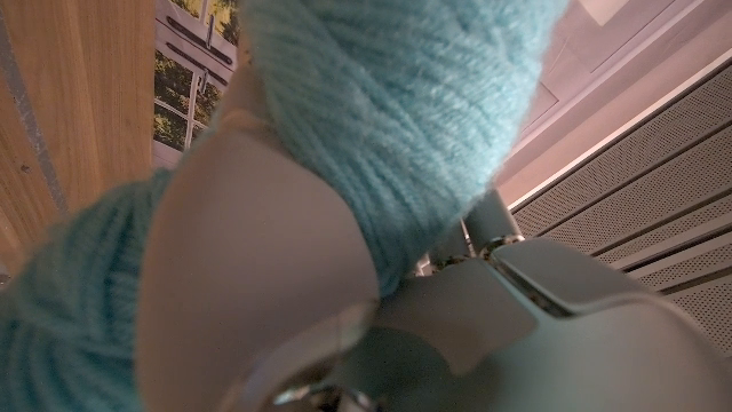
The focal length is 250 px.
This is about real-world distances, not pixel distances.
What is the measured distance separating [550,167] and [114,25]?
2.873 ft

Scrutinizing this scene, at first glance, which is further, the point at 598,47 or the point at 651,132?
the point at 651,132

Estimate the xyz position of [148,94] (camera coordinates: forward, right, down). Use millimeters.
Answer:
(558, -466, -238)

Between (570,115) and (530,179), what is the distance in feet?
0.491

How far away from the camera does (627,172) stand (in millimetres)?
998

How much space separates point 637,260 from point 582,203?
0.973 feet

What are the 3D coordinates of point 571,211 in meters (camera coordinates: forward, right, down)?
(1.144, 0.947, -0.005)

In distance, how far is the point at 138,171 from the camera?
0.660 metres

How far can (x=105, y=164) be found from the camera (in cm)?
52.5

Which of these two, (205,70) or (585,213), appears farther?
(585,213)

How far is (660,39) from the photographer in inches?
16.91

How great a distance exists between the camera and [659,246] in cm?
84.0

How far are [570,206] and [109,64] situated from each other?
156.7cm

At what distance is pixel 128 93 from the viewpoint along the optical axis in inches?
19.62

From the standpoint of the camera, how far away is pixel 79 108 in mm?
407

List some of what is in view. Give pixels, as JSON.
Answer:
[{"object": "yarn", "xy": [389, 126]}]

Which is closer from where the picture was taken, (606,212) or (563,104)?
(563,104)

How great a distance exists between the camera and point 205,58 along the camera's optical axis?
518mm
